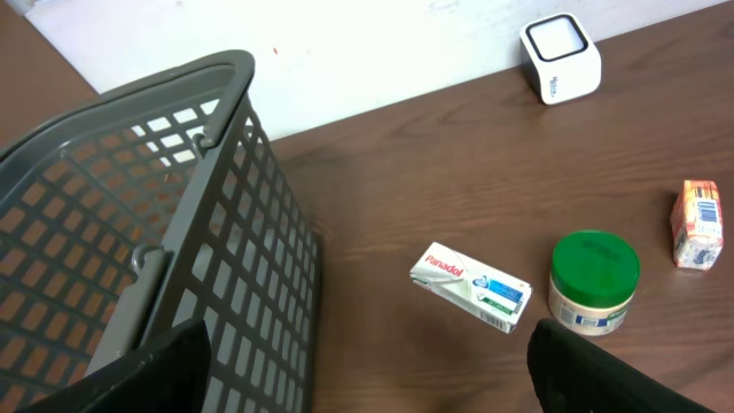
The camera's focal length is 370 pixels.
<question>If a sensor reports each object's distance from the lens in meters, which reading would be lower, the green-lidded jar or the white barcode scanner?</question>
<answer>the green-lidded jar</answer>
<question>If a fog effect that thickens with distance were added to this image, which of the green-lidded jar or the white barcode scanner would stay more clearly visible?</question>
<answer>the green-lidded jar</answer>
